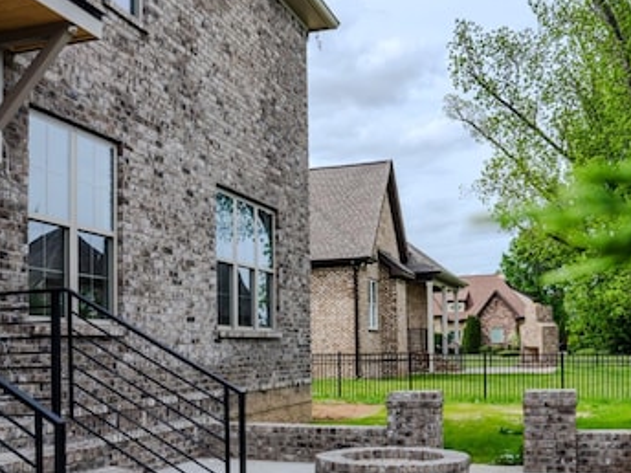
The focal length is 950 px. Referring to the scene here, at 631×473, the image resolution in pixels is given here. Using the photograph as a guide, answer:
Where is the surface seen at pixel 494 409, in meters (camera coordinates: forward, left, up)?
(15.95, -2.92, -2.86)

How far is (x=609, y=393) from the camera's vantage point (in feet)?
69.3

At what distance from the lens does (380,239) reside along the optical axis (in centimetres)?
3045

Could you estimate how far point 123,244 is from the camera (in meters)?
9.60

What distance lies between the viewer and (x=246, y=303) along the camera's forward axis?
1315cm

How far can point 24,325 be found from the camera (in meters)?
7.64

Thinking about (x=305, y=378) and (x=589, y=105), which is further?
(x=589, y=105)

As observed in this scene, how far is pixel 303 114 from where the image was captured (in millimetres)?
15595

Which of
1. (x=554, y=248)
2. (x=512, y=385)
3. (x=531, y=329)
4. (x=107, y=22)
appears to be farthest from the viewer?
(x=531, y=329)

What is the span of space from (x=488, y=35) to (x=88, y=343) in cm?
1480

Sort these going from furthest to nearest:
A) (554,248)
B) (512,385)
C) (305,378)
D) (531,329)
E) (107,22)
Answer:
1. (531,329)
2. (512,385)
3. (554,248)
4. (305,378)
5. (107,22)

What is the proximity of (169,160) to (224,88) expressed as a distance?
6.69ft

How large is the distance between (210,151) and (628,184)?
1042cm

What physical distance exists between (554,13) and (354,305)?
10.3 m

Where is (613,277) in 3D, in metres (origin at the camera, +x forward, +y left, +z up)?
(18.23, -5.51, -0.77)

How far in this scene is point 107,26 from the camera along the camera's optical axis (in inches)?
369

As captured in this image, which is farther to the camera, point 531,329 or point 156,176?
point 531,329

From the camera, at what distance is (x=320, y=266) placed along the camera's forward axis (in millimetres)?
28002

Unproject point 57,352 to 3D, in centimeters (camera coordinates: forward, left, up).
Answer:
(653, 181, -82)

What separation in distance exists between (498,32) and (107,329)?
1436cm

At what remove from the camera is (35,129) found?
8259 mm

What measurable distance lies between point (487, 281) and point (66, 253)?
197 feet

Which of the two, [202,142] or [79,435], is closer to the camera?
[79,435]
